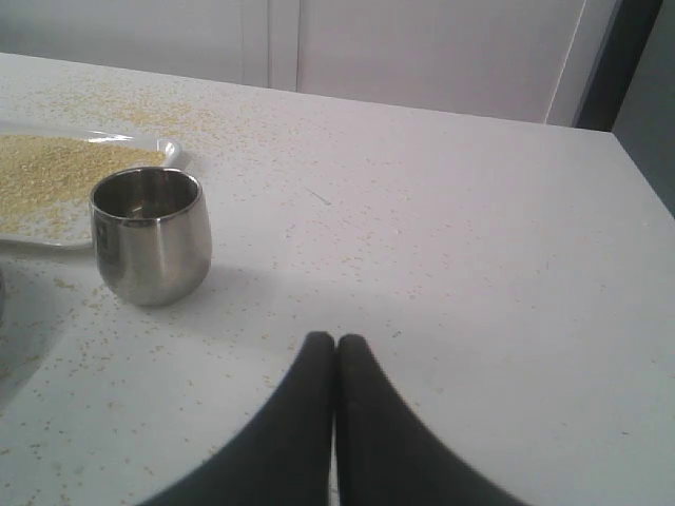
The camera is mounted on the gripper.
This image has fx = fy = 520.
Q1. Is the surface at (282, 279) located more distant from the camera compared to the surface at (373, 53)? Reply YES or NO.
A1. NO.

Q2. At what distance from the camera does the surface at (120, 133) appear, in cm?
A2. 57.4 cm.

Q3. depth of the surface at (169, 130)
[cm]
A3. 59.9 cm.

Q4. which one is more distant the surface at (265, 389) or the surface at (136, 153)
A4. The surface at (136, 153).

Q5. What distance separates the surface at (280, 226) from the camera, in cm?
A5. 46.0 cm.

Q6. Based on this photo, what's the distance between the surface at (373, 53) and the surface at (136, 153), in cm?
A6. 60.9 cm.

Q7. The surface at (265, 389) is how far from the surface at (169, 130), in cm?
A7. 38.0 cm.

